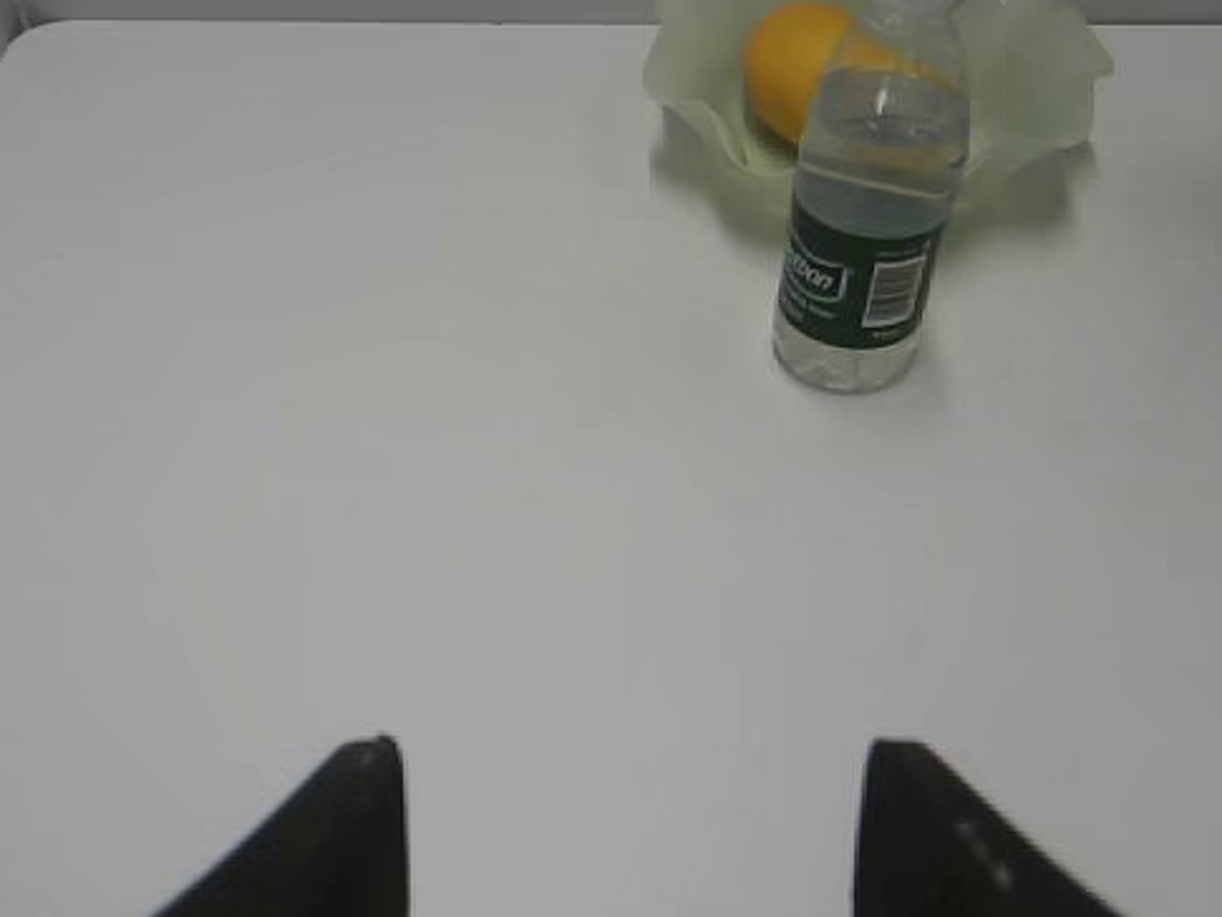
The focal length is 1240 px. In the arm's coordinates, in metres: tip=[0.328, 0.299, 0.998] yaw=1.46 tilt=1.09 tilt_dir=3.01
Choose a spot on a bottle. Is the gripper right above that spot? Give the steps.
Bottle: pixel (873, 225)
Spot straight below the gripper: below the image
Gap right in the image ≈ 0.097 m
Gap up in the image ≈ 0.309 m
Image right, in the arm's axes = (cos(yaw), sin(yaw)) = (cos(1.46), sin(1.46)) = (0.111, 0.994)
Image up, in the arm's axes = (-sin(yaw), cos(yaw)) = (-0.994, 0.111)
Move = gap right × image right + gap up × image up = 0.097 × (0.111, 0.994) + 0.309 × (-0.994, 0.111) = (-0.296, 0.131) m
Goal = tip + move = (0.328, 0.299) + (-0.296, 0.131) = (0.032, 0.430) m
Distance to move = √((-0.296)² + 0.131²) = 0.324 m
Lined up (within 0.02 m)? 0.324 ≥ 0.02, so no
